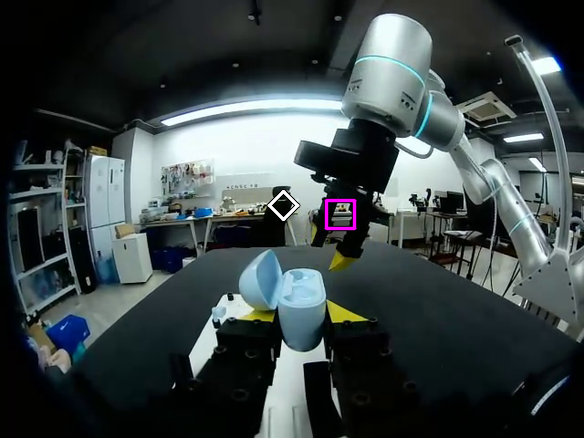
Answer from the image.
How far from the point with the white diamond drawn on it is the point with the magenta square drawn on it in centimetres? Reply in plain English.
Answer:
~73.8cm
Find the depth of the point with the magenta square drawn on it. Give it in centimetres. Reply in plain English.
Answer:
Approximately 235.6cm.
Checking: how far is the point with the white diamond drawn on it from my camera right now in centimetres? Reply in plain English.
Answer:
I'd estimate 206.7cm.
